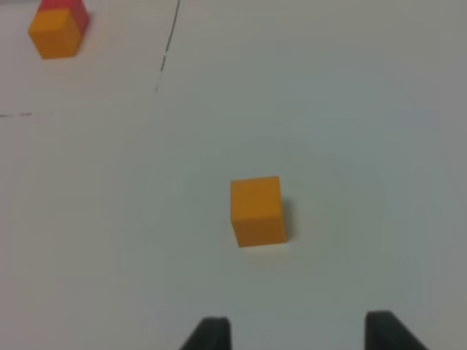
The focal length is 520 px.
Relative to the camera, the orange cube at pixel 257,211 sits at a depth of 39 centimeters.
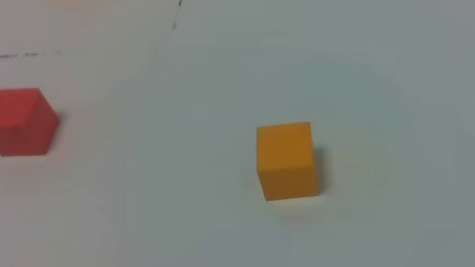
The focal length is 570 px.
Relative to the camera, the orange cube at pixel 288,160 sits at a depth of 39 centimeters.
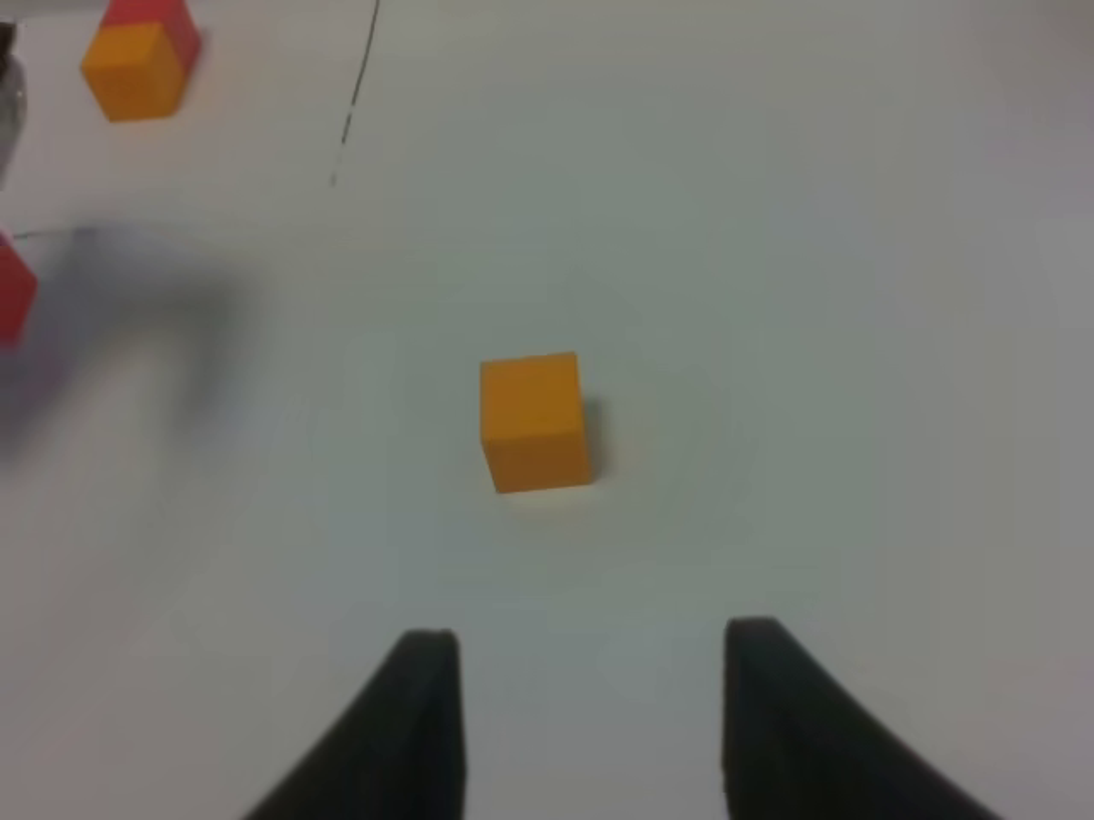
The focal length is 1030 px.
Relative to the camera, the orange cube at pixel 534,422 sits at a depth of 39 centimeters.
